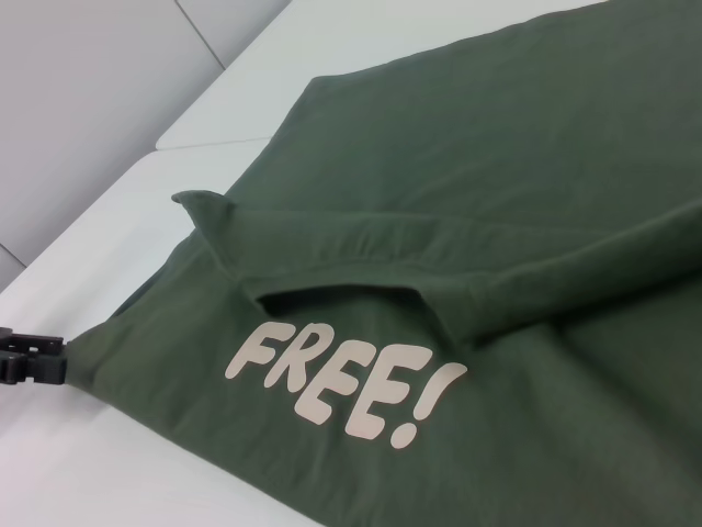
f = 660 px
distance camera to the grey wall at pixel (99,77) = 0.890 meters
farther one between the point at (80,279) and the point at (523,302) = the point at (80,279)
the grey wall at pixel (99,77) to the point at (533,175) straight line = 0.690 meters
the point at (61,312) depth estimate = 0.658 meters
closer to camera (the point at (396,131) vs the point at (436,405)) = the point at (436,405)
depth reading for the point at (533,175) = 0.405 meters
